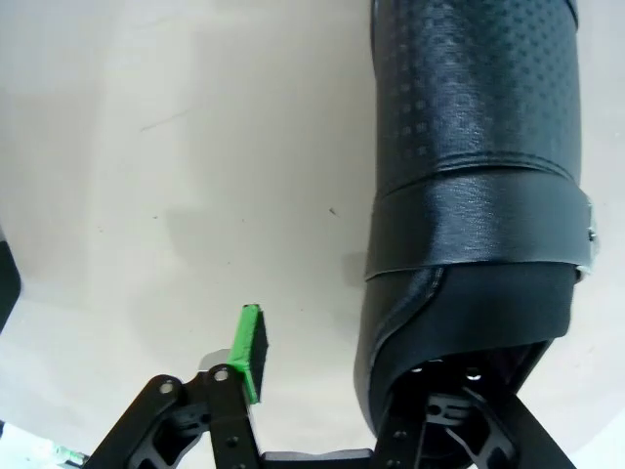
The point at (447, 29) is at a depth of 8 cm.
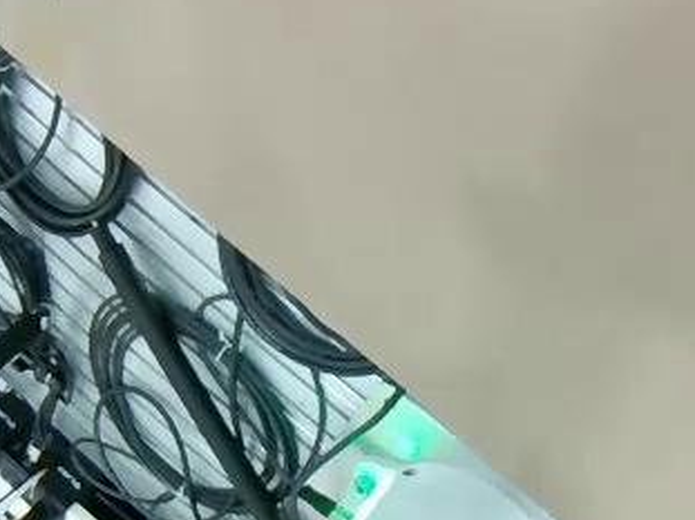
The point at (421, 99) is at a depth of 30 cm.
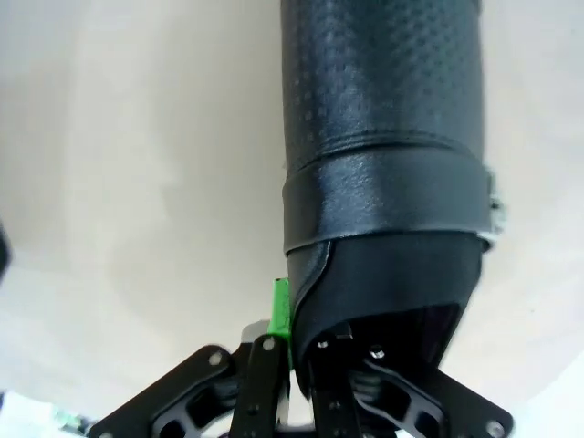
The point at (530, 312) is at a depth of 25 cm.
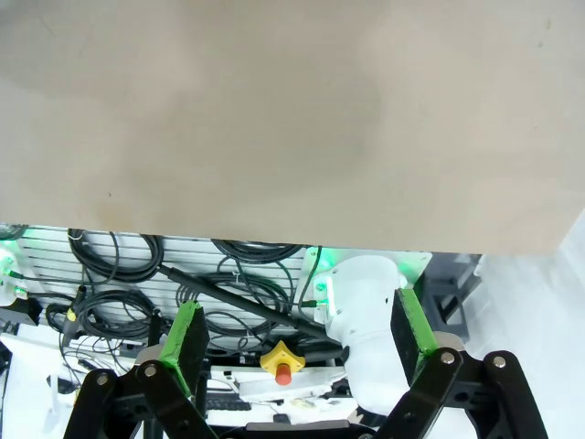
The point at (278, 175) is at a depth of 29 cm.
